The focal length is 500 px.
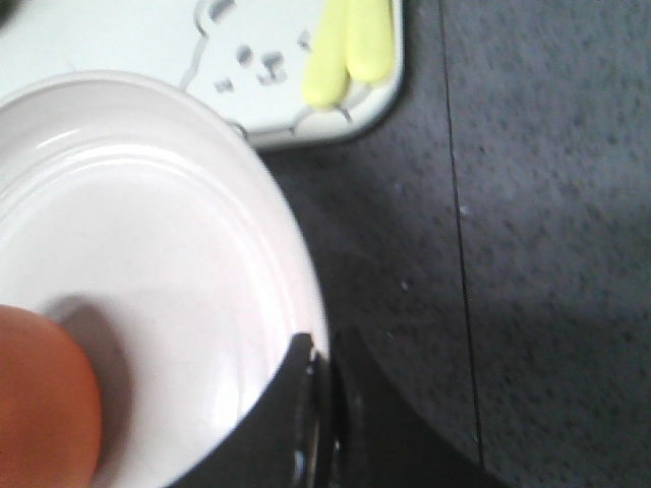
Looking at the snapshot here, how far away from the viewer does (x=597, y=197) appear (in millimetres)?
189

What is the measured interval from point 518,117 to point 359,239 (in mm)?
83

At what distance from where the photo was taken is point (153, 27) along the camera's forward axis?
310mm

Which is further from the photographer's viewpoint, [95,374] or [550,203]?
[550,203]

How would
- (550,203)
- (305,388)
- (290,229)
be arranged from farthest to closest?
(550,203) > (290,229) > (305,388)

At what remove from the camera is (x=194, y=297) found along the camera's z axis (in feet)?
0.515

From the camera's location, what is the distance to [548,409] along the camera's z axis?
0.174 metres

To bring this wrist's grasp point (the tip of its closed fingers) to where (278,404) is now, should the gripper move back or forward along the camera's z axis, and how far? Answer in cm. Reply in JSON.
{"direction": "back", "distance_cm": 3.4}

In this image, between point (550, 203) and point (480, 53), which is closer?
point (550, 203)

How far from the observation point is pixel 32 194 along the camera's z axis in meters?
0.189

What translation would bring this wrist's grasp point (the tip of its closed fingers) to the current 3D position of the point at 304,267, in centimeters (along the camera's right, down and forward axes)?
(-0.8, -2.3, 1.3)

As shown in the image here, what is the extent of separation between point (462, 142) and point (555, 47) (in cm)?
5.5

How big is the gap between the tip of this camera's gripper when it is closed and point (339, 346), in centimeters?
1.5

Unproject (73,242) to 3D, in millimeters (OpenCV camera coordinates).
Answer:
(-88, 4, 179)

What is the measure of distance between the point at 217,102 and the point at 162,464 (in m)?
0.185

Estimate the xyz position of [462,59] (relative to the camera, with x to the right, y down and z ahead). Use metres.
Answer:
(0.063, -0.078, 0.228)

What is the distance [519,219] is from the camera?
0.647ft

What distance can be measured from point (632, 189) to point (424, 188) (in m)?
0.076

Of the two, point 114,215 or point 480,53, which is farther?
point 480,53

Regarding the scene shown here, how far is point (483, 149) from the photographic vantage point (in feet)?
0.693

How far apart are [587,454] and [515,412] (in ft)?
0.081

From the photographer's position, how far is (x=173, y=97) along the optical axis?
0.150 metres

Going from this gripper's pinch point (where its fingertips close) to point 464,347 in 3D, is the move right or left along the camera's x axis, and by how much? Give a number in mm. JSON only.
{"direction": "right", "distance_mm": 50}

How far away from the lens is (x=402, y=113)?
0.757 feet

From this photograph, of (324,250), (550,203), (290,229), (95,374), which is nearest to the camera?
(290,229)

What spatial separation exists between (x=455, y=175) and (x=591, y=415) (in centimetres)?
10.2

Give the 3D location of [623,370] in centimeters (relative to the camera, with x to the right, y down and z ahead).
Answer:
(10.1, 4.6, 16.9)
